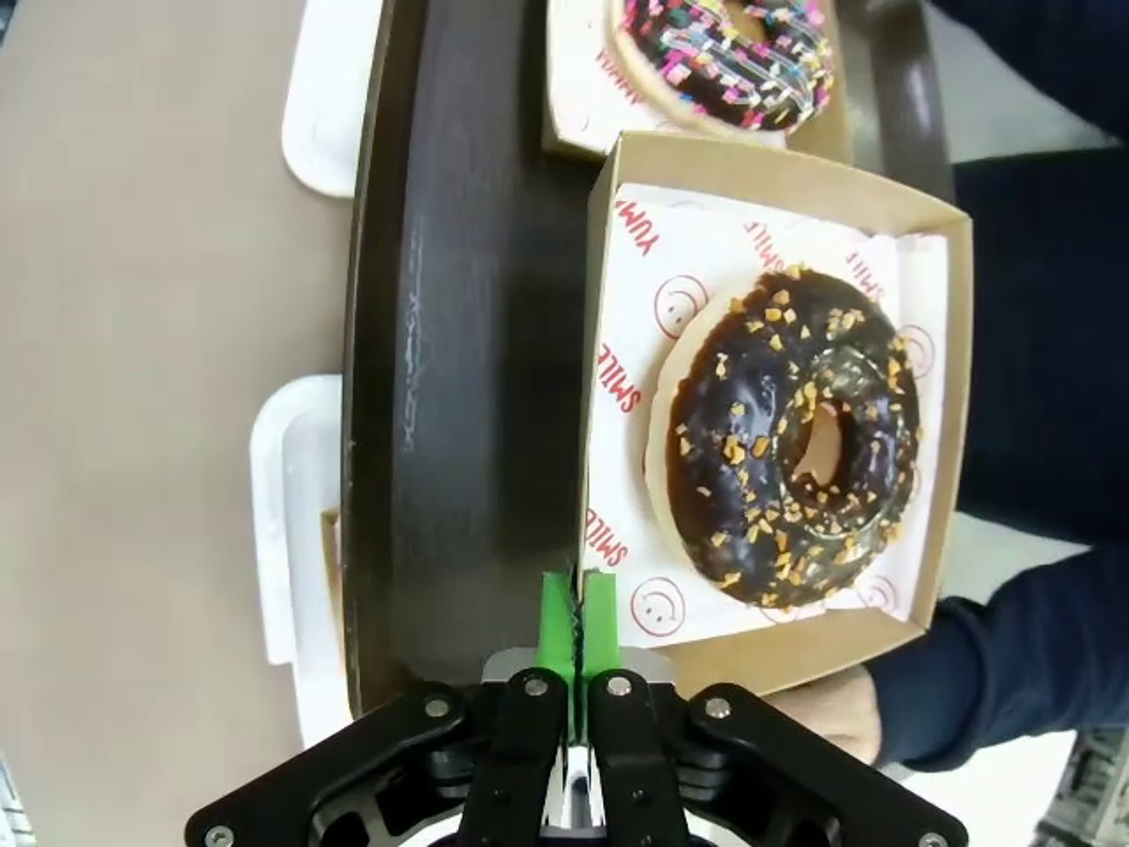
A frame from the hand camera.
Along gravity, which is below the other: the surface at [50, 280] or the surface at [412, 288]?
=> the surface at [50, 280]
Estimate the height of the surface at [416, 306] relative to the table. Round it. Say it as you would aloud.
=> twenty-three centimetres
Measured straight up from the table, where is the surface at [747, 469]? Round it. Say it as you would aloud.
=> thirty centimetres
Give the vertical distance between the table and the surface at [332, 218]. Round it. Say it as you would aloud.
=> zero centimetres
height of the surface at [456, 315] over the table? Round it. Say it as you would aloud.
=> twenty-two centimetres
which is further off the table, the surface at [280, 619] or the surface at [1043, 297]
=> the surface at [1043, 297]
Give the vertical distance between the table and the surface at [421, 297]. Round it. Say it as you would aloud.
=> twenty-three centimetres
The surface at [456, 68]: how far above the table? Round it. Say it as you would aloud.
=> twenty-three centimetres
